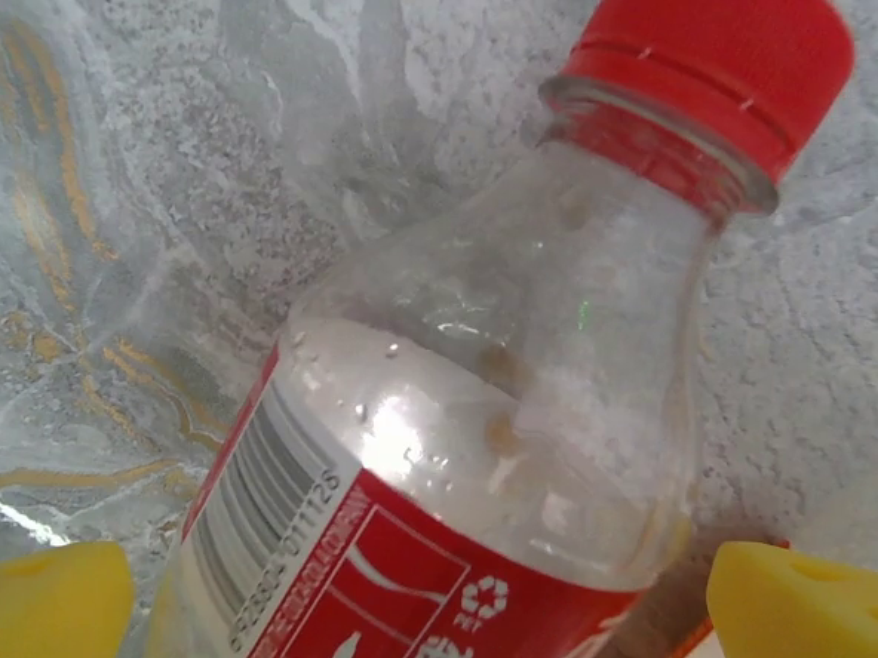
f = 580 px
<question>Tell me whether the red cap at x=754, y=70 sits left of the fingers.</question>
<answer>nope</answer>
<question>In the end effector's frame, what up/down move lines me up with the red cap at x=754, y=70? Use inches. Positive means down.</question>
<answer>-2.9</answer>
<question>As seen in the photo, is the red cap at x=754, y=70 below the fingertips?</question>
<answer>nope</answer>
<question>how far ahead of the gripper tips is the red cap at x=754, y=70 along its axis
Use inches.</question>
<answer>0.7</answer>
